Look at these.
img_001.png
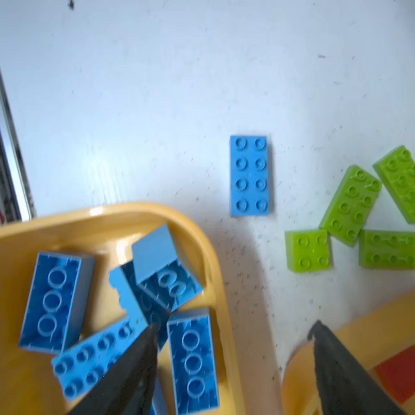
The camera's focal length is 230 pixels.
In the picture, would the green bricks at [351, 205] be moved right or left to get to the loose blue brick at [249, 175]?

Left

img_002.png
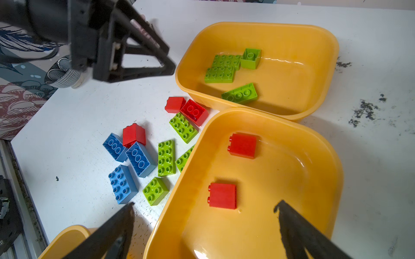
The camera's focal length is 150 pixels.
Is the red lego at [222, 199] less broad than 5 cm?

Yes

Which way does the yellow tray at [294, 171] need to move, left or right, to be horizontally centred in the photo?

Left

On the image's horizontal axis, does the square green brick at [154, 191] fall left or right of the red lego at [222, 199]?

Left

